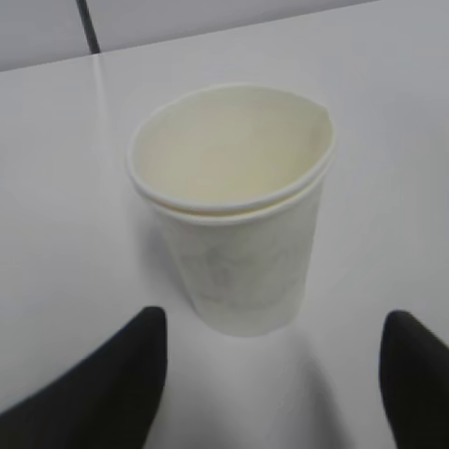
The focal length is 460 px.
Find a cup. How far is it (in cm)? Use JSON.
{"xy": [230, 248], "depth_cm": 13.3}
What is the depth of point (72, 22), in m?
0.40
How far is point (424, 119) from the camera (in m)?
0.31
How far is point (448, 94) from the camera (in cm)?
33.1
